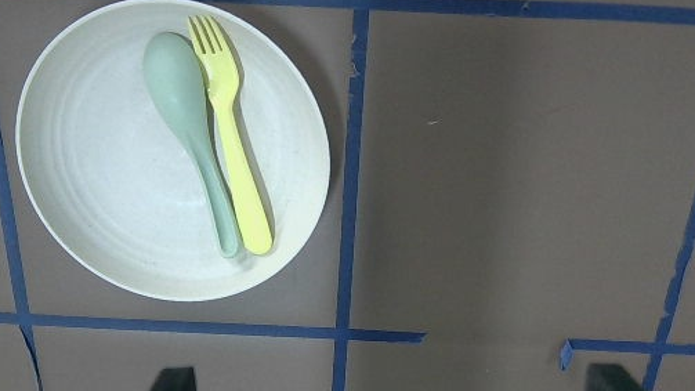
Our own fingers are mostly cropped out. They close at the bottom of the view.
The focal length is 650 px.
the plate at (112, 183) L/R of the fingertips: left
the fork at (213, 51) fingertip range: 292 mm
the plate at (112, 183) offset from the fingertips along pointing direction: 284 mm
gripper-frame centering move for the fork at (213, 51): 97 mm left, then 92 mm up
